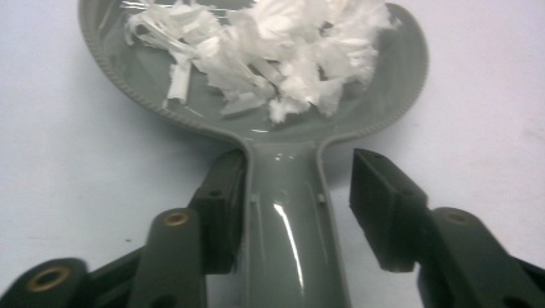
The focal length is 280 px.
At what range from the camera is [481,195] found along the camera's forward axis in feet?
0.483

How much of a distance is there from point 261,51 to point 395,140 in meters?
0.088

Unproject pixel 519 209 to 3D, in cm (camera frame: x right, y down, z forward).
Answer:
(13.0, 2.9, 14.6)

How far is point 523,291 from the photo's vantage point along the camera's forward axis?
0.046 meters

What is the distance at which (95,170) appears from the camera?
0.123 m

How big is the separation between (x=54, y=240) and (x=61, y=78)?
8.4 centimetres

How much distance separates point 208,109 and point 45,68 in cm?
9.3

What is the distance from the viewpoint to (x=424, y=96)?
176 millimetres

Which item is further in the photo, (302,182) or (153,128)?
(153,128)

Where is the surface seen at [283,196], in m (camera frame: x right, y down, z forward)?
(0.003, 0.013, 0.085)

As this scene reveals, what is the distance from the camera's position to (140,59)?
139 mm

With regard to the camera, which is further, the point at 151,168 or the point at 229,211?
the point at 151,168

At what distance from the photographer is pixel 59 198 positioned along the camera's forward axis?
0.115 metres

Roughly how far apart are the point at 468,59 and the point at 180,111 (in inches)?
8.03

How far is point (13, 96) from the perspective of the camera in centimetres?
13.4

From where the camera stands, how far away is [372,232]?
8.2 cm

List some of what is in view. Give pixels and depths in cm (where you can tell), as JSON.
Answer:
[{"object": "scraps", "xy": [276, 44]}, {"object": "handle", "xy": [289, 244], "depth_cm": 7.5}]

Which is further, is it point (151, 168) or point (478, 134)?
point (478, 134)
